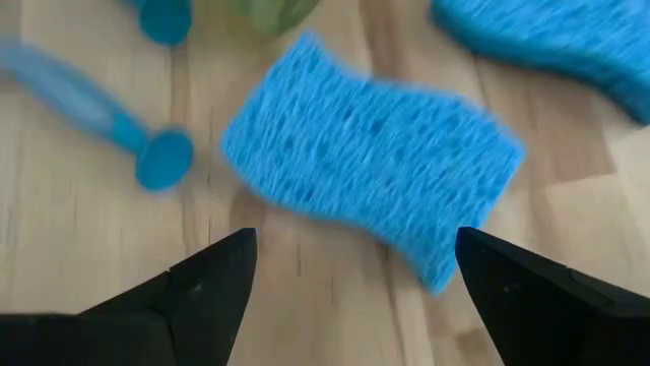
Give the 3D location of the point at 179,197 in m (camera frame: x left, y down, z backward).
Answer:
(0.068, 0.007, -0.147)

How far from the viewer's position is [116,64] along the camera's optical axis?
0.543 ft

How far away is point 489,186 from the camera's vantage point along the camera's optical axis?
0.390 feet

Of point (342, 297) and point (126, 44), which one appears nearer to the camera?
point (342, 297)

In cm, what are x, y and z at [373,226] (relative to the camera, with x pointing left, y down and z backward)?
(-1.5, 1.6, -11.9)

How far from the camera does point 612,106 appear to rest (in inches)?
5.42

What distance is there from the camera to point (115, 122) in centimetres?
13.4

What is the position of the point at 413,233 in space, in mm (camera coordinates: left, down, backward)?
(-29, 18, -117)

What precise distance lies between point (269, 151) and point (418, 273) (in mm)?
72

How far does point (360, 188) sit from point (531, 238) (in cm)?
7.2

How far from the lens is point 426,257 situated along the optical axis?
0.377 ft

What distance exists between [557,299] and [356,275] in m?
0.077

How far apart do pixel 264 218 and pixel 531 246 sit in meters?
0.109

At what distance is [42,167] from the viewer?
15.7 cm

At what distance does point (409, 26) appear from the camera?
0.155 metres

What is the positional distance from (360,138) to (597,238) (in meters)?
0.101

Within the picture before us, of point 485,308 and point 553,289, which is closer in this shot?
point 553,289

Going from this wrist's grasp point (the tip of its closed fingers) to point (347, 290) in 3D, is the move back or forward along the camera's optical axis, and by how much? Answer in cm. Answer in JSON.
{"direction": "forward", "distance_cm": 2.2}

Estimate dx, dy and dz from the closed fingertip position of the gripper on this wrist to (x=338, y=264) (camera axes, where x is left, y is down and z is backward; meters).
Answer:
(0.008, 0.015, -0.025)

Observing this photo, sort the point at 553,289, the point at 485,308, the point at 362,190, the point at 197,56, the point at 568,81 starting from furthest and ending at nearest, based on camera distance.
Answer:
the point at 197,56, the point at 568,81, the point at 362,190, the point at 485,308, the point at 553,289

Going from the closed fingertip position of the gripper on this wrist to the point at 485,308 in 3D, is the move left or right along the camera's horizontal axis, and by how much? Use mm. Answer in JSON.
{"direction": "right", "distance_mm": 32}

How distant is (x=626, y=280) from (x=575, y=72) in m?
0.085

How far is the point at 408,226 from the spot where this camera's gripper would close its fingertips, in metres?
0.019

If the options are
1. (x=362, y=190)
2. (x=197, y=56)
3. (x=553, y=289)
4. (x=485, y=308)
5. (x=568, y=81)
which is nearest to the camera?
(x=553, y=289)

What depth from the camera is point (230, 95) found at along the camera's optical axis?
156 mm

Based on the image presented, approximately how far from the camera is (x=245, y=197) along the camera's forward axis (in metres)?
0.144
